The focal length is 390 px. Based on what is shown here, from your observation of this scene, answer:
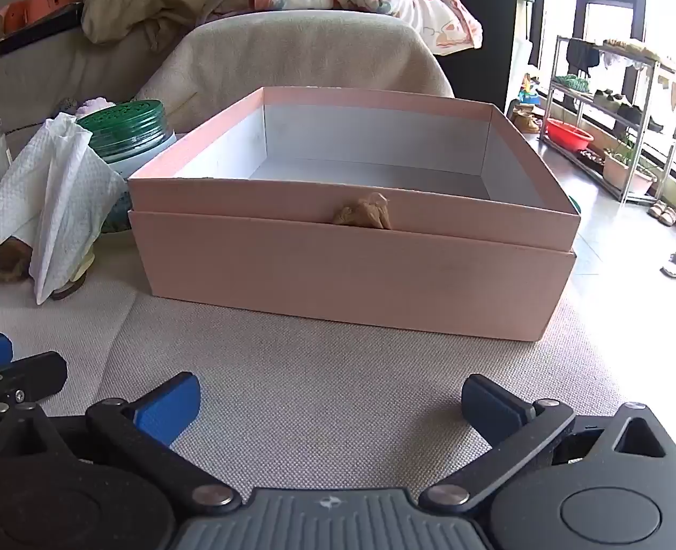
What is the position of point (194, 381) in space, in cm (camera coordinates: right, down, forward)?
(-4.8, 3.5, 12.4)

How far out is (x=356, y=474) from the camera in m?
0.121

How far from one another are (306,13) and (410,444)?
400 mm

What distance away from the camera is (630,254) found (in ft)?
4.018

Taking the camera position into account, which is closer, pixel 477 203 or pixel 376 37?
pixel 477 203

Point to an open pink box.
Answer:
(352,222)

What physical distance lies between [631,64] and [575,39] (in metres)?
0.421

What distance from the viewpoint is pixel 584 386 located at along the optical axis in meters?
0.147

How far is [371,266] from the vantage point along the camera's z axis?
0.519 ft

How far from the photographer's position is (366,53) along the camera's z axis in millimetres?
346

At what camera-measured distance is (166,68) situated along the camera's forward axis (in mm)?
342

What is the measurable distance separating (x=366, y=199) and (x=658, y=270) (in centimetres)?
155.9

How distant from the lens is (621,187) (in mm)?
1599

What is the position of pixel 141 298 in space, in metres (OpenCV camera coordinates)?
(-0.102, 0.012, 0.189)

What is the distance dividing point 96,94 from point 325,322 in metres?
1.052

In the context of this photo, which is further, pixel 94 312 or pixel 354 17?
pixel 354 17

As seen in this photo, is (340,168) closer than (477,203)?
No

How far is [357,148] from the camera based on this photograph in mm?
317
